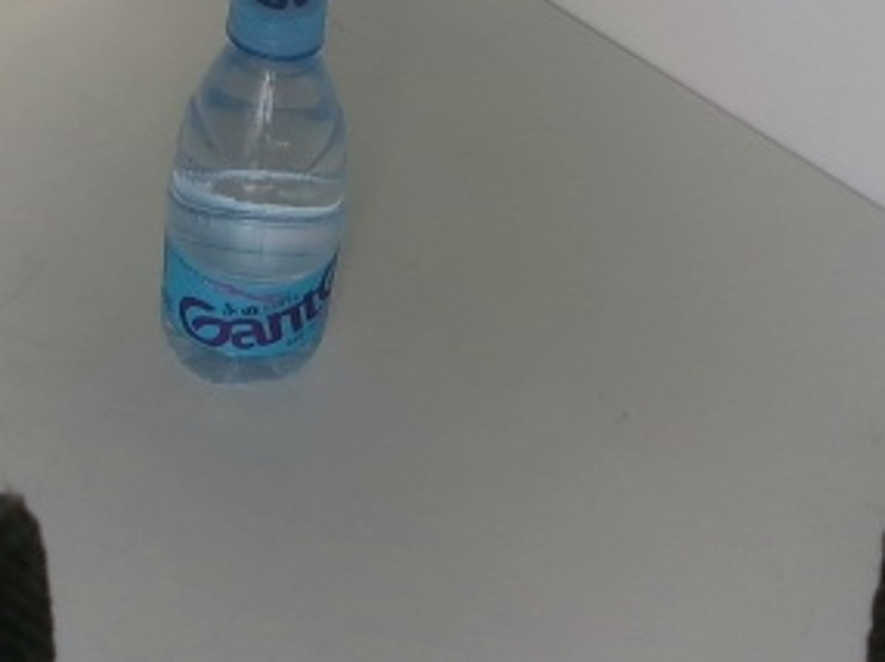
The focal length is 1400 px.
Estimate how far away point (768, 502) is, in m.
0.55
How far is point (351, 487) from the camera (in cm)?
52.9
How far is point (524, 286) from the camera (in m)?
0.62
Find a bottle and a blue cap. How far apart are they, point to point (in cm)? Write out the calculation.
Bottle: at (261, 146), depth ≈ 45.9 cm
Blue cap: at (276, 26), depth ≈ 44.1 cm
Offset in the image plane ≈ 3.8 cm
Depth offset = 45.9 − 44.1 = 1.8 cm
Total distance = √(offset in the image plane² + depth offset²) = √(3.8² + 1.8²) = 4.2 cm
